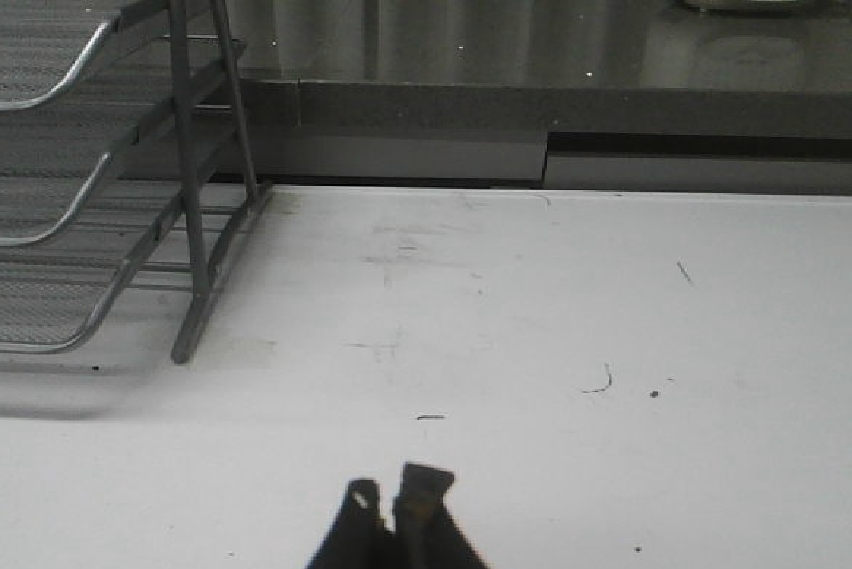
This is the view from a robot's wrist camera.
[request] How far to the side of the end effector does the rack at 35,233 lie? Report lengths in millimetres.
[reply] Left by 167 millimeters
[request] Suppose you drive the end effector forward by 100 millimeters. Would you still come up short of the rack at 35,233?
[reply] Yes
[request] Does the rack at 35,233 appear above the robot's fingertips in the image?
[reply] Yes
